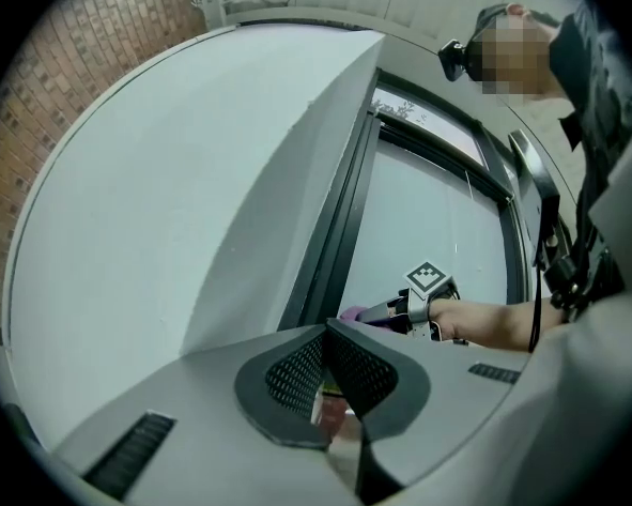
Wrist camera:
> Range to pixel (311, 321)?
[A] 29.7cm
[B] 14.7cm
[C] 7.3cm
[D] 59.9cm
A
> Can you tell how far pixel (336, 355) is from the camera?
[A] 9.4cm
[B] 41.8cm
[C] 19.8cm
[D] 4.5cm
A
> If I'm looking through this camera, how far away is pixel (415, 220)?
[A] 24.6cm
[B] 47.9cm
B
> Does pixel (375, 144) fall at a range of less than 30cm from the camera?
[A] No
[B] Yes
A
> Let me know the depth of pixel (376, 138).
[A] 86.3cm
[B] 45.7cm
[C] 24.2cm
B
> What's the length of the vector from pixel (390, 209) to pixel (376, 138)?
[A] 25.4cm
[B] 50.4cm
A
